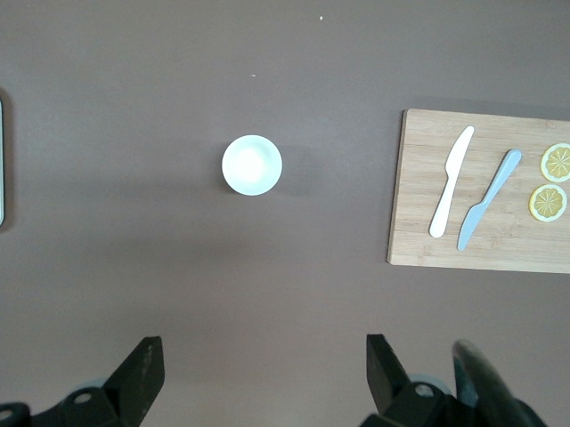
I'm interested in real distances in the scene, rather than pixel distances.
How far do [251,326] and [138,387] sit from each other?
0.447 meters

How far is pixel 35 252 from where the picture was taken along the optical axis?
1.719 feet

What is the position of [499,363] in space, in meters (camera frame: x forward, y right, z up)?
(0.582, 0.361, -0.254)

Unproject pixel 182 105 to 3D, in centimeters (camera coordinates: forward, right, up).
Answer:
(50.0, -15.3, 16.0)

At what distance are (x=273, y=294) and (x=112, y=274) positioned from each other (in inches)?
9.97

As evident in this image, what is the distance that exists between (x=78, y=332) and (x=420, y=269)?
0.556m

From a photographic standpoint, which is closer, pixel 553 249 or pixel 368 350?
pixel 368 350

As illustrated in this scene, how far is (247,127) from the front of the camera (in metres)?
0.509

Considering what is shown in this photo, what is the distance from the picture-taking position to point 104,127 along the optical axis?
0.501 m

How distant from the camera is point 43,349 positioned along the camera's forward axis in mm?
548

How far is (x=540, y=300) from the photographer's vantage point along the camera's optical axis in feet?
1.861

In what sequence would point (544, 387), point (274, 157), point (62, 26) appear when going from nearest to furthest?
point (274, 157), point (62, 26), point (544, 387)

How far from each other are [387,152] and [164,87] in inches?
13.51

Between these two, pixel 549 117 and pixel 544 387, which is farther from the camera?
pixel 544 387

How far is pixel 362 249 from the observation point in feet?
1.781

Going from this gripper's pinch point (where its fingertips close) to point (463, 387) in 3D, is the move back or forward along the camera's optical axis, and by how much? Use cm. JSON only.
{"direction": "back", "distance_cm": 5.9}

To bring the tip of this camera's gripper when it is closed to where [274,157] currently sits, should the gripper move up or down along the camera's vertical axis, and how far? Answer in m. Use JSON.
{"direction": "up", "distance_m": 0.135}

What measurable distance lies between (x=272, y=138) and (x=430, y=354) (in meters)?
0.440

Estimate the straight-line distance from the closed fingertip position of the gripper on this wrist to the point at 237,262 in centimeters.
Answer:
38.1

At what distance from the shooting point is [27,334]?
543mm

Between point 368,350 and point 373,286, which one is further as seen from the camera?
point 373,286

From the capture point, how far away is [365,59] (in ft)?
1.639

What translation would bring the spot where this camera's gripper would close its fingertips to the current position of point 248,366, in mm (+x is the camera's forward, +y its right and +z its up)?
(401, -54, -189)

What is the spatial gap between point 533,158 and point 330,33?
14.11 inches

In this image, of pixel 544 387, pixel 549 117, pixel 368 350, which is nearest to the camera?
pixel 368 350

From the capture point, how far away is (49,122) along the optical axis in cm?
49.7

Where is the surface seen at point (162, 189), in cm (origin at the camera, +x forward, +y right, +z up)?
(51.8, -18.8, 3.8)
